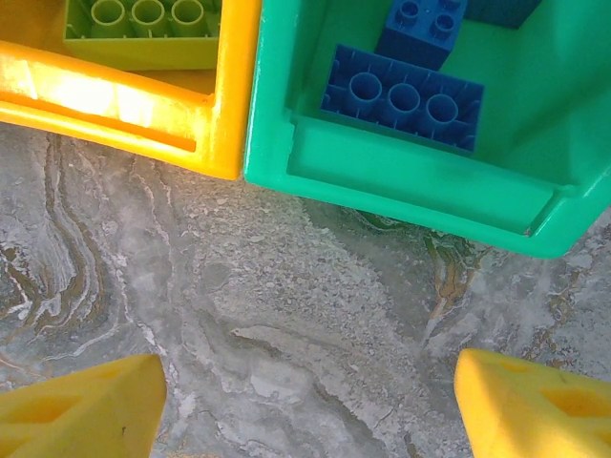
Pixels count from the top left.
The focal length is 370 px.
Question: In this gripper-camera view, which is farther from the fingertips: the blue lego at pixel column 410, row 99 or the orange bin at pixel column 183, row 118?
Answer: The blue lego

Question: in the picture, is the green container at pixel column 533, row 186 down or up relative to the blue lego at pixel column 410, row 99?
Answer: Down

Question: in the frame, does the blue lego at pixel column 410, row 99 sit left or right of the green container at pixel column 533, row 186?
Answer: Left

